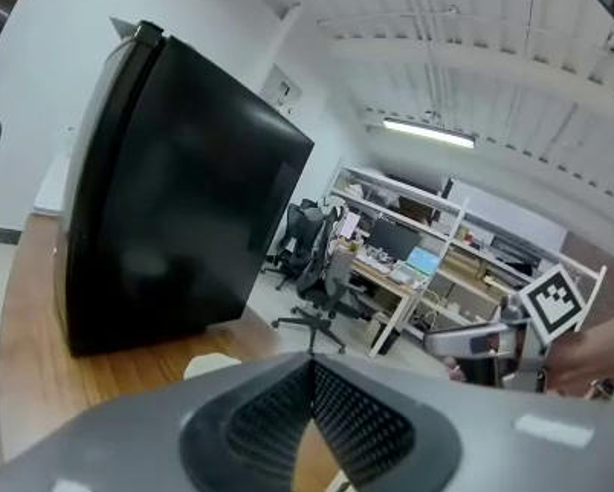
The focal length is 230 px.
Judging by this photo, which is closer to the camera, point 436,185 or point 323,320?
point 323,320

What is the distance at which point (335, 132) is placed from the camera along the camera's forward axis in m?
3.074

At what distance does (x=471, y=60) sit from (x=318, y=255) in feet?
7.070

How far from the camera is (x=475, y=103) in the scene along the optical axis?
1.989m

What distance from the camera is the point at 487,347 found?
21.0 centimetres

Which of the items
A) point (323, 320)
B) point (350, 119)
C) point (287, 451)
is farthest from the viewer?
point (350, 119)

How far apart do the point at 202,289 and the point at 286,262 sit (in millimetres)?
2401

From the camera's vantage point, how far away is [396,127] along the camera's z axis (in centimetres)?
276.8

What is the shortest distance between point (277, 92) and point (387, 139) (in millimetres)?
2549

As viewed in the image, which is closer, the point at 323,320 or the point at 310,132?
the point at 323,320

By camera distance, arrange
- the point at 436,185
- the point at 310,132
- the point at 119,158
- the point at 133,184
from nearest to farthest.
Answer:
1. the point at 119,158
2. the point at 133,184
3. the point at 310,132
4. the point at 436,185

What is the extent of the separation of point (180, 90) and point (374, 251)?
270.0 cm

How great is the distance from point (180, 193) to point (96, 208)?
0.379 feet

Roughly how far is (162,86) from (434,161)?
13.617 feet

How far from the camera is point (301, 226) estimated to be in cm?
262.2

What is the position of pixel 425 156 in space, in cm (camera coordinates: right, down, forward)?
(200.5, -151.0, 350.9)

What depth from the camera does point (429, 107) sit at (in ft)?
8.561

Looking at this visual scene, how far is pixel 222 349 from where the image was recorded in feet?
1.533

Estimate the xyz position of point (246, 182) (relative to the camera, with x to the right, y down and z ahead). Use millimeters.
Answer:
(-105, -111, 387)

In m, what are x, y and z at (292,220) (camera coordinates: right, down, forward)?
(-0.172, -0.300, 2.716)

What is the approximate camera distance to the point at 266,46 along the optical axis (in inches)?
70.29

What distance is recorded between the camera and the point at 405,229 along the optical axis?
2687 mm

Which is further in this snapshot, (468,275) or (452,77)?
(468,275)
